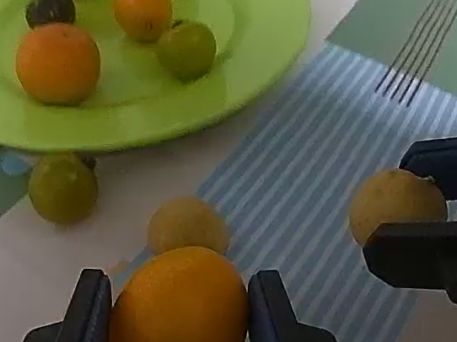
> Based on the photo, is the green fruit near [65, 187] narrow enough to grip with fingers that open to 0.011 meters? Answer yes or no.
No
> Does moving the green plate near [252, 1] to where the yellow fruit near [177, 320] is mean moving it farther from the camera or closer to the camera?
closer
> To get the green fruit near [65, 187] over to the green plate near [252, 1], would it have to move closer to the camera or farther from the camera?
farther
